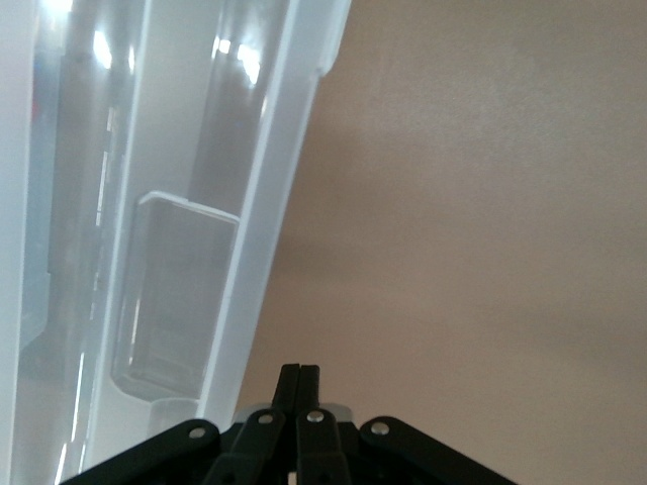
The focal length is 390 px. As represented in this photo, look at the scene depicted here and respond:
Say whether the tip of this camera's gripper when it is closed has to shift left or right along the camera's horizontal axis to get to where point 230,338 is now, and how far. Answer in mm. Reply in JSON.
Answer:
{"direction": "left", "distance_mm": 35}

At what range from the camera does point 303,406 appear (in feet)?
0.41

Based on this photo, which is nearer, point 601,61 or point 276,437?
point 276,437

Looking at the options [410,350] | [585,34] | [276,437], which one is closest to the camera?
[276,437]

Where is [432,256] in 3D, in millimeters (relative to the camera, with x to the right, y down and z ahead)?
(84, 10, 311)

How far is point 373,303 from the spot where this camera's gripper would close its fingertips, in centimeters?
17.2

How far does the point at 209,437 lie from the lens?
4.25 inches

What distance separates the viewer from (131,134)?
0.937 ft

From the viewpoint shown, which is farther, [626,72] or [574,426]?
[574,426]

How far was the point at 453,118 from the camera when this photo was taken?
0.926ft

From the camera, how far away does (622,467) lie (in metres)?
0.34

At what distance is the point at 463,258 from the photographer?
309 millimetres

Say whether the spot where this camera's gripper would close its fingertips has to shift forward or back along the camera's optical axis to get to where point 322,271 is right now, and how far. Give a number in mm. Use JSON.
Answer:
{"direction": "forward", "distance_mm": 163}

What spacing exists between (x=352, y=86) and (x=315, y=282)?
157 millimetres

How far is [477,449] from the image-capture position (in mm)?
354

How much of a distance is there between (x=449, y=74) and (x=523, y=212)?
11.6cm

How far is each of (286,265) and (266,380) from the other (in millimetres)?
116

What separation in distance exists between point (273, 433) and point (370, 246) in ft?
0.71

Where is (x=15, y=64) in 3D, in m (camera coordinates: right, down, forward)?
(-0.182, -0.106, 0.228)

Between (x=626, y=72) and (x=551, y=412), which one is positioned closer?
(x=626, y=72)

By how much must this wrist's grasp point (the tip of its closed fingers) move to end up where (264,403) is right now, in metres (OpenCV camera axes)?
(-0.046, 0.087, 0.195)

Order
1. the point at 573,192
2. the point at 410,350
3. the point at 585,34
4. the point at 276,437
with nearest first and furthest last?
the point at 276,437 < the point at 585,34 < the point at 573,192 < the point at 410,350

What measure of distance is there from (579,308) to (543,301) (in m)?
0.03

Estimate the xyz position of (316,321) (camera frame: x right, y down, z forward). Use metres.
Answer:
(-0.008, 0.067, 0.339)

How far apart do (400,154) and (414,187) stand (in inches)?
1.08

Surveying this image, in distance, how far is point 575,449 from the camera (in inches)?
13.47

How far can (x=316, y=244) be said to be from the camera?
320 millimetres
